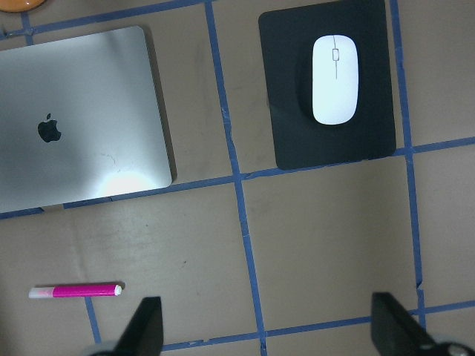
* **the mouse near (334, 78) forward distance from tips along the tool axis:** 11.6 inches
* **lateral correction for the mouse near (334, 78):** Right
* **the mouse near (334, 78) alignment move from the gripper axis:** 4.2 inches to the right / 6.0 inches up
